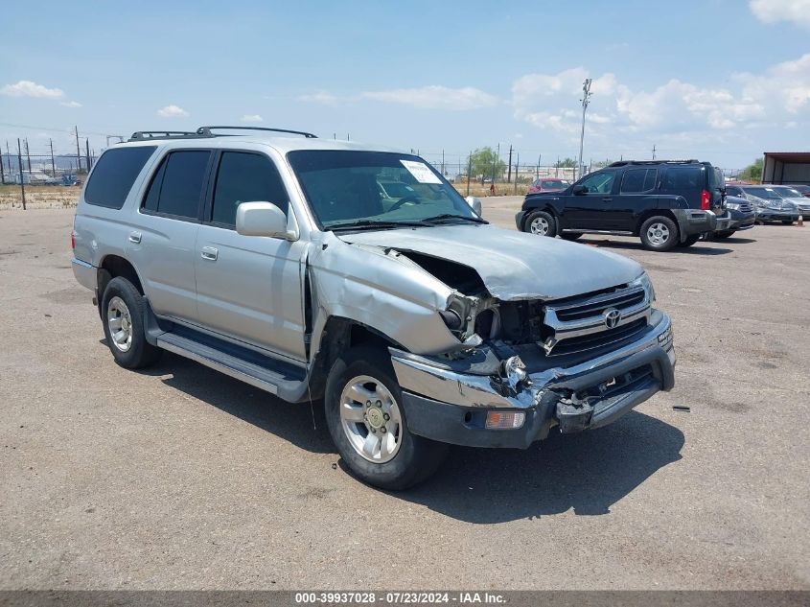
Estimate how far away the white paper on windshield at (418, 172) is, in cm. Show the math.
Edge pixels: (400, 160), (442, 183)
Physical size ≈ 38.0 cm
Size in pixels = √((442 - 400)² + (183 - 160)²) = 48 px
Focal length ≈ 690 px
Depth = focal length × physical size / size in pixels = 690 × 38.0 / 48 = 546.2 cm
